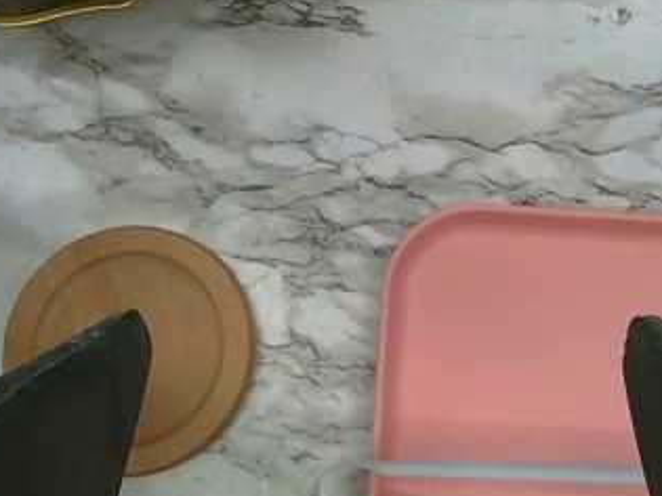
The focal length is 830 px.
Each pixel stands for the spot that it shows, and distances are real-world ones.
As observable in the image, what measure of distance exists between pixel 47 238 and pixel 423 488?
6.63 inches

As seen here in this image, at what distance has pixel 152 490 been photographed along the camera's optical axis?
30.2 cm

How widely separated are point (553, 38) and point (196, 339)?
182 millimetres

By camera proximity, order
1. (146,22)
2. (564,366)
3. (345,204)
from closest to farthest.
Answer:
1. (564,366)
2. (345,204)
3. (146,22)

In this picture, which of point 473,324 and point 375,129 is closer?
point 473,324

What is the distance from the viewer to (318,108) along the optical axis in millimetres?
325

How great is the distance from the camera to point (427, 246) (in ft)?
1.01

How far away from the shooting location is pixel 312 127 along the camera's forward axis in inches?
12.73

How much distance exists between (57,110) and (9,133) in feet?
0.07

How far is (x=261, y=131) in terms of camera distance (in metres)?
0.33

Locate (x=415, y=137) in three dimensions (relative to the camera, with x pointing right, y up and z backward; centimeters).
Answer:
(3.3, 4.3, -31.9)

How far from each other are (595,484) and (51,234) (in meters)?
0.22

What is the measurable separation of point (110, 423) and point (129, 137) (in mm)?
213

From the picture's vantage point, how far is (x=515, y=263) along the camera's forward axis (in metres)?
0.30

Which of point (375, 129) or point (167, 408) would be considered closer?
point (167, 408)

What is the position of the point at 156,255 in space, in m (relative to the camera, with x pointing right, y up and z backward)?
(-0.064, -0.003, -0.312)

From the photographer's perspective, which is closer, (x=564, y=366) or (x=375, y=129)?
(x=564, y=366)

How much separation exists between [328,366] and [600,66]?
0.522 feet

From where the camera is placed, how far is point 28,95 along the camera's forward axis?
334 mm

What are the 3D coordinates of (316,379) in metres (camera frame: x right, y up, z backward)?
(-0.005, -0.048, -0.305)

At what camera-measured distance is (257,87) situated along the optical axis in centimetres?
32.8

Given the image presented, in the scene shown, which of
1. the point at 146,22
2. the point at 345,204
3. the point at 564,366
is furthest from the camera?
the point at 146,22

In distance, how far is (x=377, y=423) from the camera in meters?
0.29
